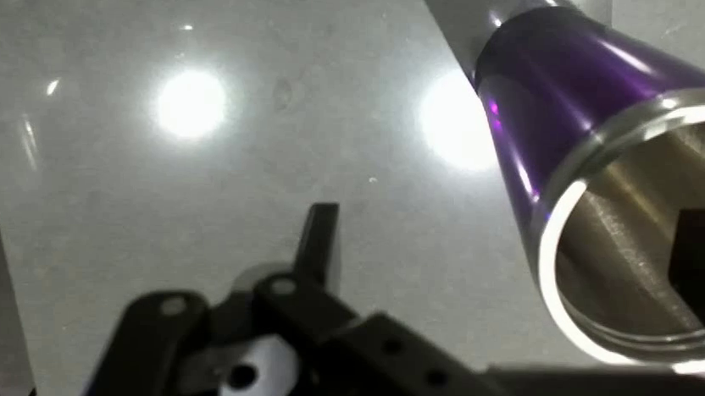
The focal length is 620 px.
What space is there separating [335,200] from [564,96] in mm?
175

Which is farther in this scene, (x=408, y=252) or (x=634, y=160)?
(x=408, y=252)

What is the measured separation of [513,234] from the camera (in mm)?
347

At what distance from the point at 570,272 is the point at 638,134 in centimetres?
5.5

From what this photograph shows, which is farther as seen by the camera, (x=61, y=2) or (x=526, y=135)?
(x=61, y=2)

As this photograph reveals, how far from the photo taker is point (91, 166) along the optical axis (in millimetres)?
329

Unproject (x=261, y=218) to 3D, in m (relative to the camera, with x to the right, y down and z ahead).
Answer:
(-0.049, 0.011, 0.344)

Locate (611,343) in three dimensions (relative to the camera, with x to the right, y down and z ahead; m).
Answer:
(0.075, 0.042, 0.176)

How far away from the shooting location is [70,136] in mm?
322

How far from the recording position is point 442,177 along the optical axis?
33.0 centimetres

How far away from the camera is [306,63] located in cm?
30.3

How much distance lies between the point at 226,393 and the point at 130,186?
24.2 cm

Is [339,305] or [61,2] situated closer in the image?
[339,305]

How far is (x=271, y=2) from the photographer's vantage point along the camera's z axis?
0.289 m

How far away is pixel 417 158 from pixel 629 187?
0.135 meters

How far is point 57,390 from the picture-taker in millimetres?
401

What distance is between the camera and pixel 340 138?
0.321 metres

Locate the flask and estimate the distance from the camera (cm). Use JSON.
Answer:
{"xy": [558, 89], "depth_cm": 18.8}
